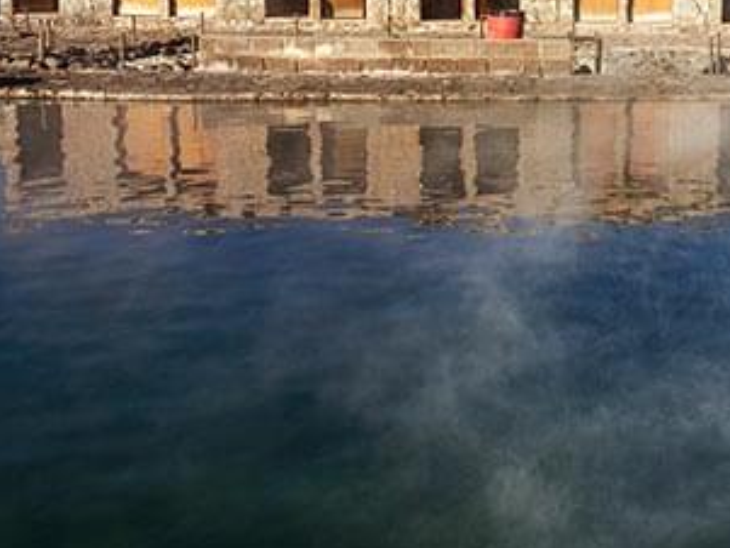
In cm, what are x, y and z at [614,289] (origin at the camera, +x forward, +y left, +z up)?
(1003, -206, -14)

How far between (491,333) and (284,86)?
15809 millimetres

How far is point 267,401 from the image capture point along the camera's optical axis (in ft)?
26.1

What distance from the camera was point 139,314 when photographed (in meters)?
9.83

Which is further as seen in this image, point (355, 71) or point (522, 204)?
point (355, 71)

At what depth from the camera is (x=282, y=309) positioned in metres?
9.82

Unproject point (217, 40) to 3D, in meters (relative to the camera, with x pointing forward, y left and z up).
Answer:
(27.33, 3.18, 5.12)

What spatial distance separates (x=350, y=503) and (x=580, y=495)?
1.18 meters

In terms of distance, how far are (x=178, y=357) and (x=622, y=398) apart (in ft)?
10.1

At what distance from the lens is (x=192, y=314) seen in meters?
9.78

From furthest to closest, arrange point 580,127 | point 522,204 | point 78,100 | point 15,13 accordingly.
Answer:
point 15,13
point 78,100
point 580,127
point 522,204

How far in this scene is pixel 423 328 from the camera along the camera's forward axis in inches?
362

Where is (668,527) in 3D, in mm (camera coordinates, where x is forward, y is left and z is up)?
(6027, -1490, -1252)

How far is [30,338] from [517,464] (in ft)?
13.5

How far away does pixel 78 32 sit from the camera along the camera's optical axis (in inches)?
1234

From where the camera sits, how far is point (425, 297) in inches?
396

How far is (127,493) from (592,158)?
432 inches

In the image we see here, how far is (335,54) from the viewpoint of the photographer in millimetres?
26928

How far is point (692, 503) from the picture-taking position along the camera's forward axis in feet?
20.5

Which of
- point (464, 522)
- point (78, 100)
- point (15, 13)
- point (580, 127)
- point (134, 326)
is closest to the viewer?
point (464, 522)

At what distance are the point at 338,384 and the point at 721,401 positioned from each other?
2451 mm

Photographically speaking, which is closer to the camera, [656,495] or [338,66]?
[656,495]

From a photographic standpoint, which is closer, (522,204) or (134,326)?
(134,326)
